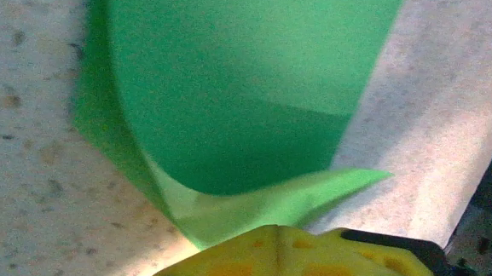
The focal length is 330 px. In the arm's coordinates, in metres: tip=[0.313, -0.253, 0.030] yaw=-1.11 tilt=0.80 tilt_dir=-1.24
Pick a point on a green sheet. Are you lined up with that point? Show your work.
Green sheet: at (237, 31)
Going straight down, the gripper lands at: (237, 211)
Offset right in the picture ≈ 0.005 m
Offset up in the picture ≈ 0.055 m
Picture right, in the arm's axes = (cos(yaw), sin(yaw)) = (cos(-1.11), sin(-1.11)) = (0.445, -0.896)
Picture up, in the arm's axes = (-sin(yaw), cos(yaw)) = (0.896, 0.445)
Move = offset right · picture right + offset up · picture up = 0.005 · (0.445, -0.896) + 0.055 · (0.896, 0.445) = (0.052, 0.020) m
Goal = tip + move = (0.313, -0.253) + (0.052, 0.020) = (0.365, -0.233) m
Length of the move = √(0.052² + 0.020²) = 0.056 m
Lined up (within 0.02 m)? 0.056 ≥ 0.02, so no
